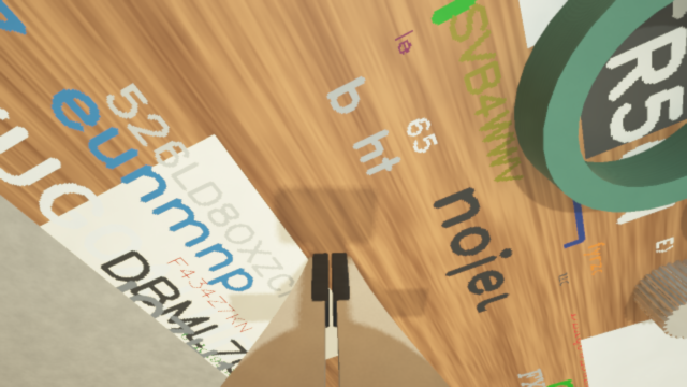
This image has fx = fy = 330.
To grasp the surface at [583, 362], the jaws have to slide right.
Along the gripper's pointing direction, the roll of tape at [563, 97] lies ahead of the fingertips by 0.03m.
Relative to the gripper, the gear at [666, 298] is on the right.
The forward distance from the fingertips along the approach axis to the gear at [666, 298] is 0.04m.
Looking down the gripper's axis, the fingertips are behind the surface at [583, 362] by 0.05m.
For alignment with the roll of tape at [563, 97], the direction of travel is right.
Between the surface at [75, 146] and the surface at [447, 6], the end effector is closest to the surface at [447, 6].
